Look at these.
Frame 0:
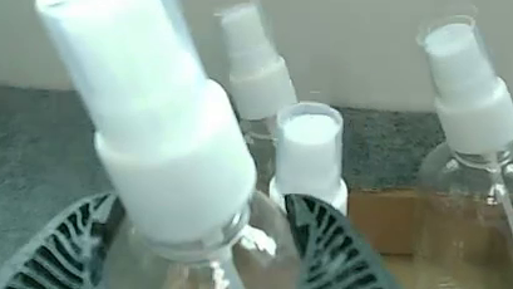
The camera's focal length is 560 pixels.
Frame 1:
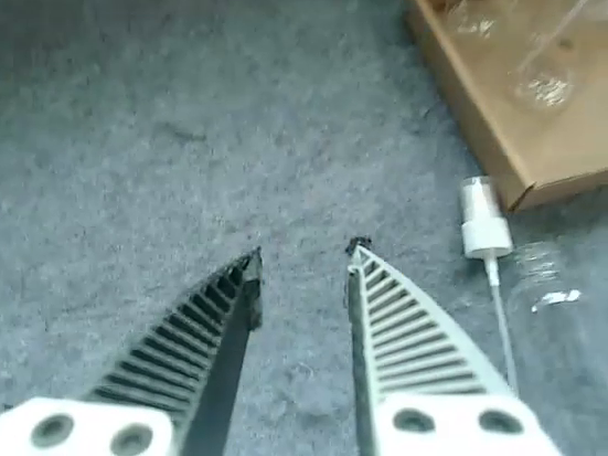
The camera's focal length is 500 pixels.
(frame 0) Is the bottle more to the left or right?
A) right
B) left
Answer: A)
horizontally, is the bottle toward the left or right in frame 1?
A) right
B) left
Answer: A)
